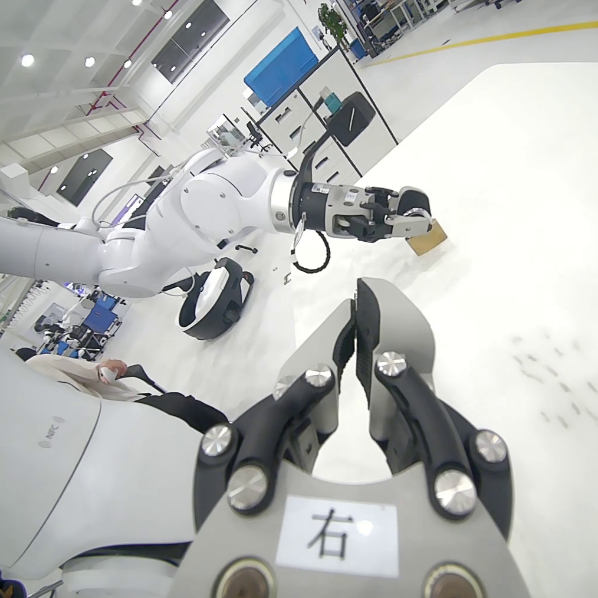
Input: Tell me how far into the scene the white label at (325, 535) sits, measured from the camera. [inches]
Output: 2.0 in
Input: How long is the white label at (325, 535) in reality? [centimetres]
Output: 2.2 cm
